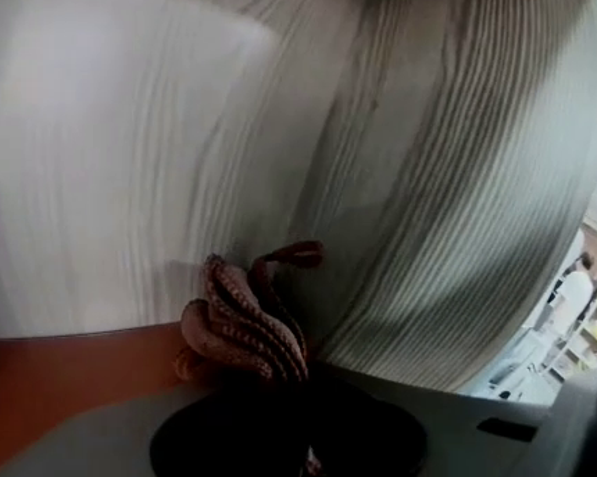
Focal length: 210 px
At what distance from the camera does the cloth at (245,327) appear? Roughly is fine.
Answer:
9cm
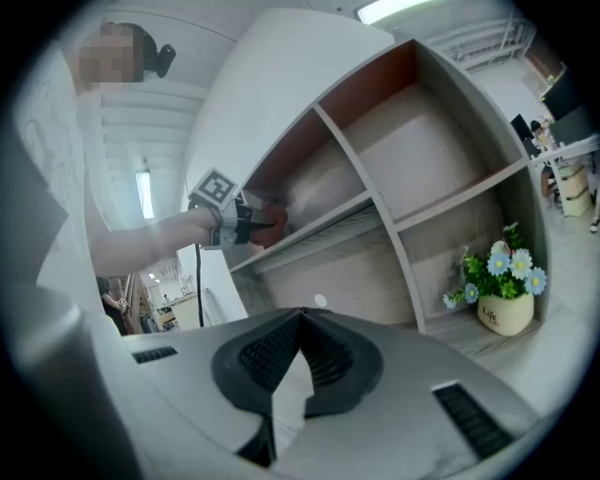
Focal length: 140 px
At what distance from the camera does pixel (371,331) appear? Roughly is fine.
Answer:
7cm
